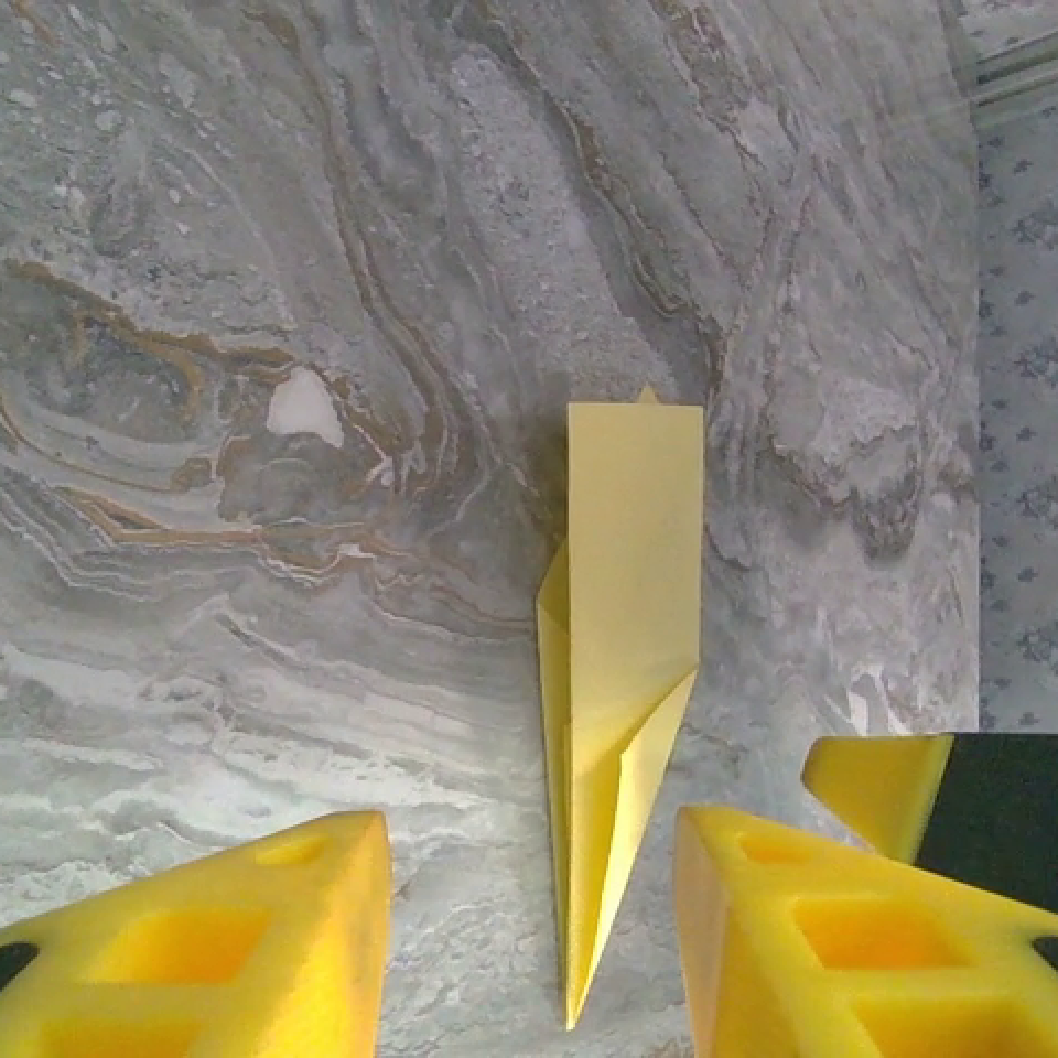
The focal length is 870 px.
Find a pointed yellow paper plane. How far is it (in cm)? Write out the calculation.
Location: (620, 596)
Edges: (613, 921), (623, 405)
Size in the image = √((623 - 613)² + (921 - 405)²) = 516 px
True size ≈ 17.1 cm
Distance = focal length × true size / size in the image = 870 × 17.1 / 516 = 28.8 cm
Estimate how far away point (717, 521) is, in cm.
35.3
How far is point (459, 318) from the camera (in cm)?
24.9
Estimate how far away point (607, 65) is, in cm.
30.5
